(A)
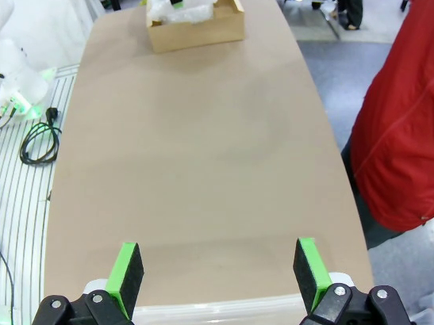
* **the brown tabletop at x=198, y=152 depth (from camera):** 56.2 centimeters.
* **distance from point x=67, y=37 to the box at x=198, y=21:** 154.8 centimeters.
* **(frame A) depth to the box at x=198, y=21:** 65.4 centimeters.
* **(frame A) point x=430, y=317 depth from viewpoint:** 97.6 centimeters.
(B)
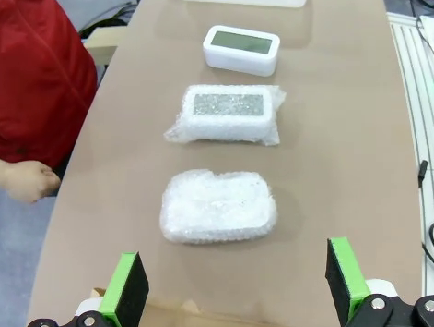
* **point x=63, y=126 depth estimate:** 72.6 centimeters.
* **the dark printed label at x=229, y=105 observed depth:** 51.5 centimeters.
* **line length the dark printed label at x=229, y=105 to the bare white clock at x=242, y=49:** 13.4 centimeters.
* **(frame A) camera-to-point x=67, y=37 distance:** 171.0 centimeters.
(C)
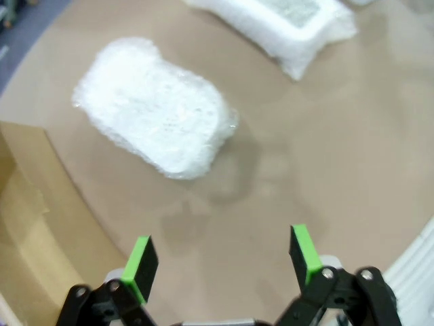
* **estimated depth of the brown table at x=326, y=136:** 24.2 centimeters.
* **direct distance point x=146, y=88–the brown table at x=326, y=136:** 18.4 centimeters.
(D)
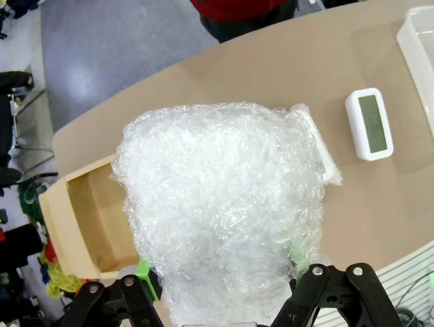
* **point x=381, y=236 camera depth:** 45.9 centimeters.
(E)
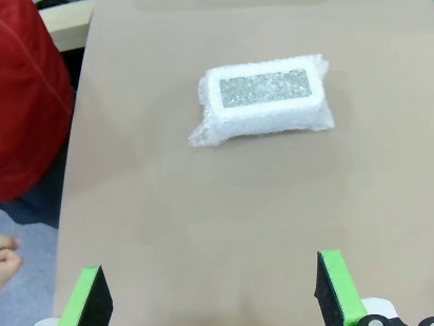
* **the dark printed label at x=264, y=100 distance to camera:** 44.7 centimeters.
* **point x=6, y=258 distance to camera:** 42.6 centimeters.
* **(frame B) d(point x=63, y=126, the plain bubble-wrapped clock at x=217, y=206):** 48.3 centimeters.
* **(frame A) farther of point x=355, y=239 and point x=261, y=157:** Point x=261, y=157.
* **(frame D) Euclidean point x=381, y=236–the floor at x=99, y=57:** 187.8 centimeters.
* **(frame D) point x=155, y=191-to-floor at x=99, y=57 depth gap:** 146.9 centimeters.
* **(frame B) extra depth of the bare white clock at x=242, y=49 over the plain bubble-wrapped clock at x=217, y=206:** 14.3 centimeters.
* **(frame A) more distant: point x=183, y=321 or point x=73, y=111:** Point x=73, y=111.
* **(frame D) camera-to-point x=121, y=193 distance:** 56.1 centimeters.
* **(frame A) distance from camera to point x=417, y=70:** 40.0 centimeters.
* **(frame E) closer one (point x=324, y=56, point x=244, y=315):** Point x=244, y=315.
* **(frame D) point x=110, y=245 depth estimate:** 57.1 centimeters.
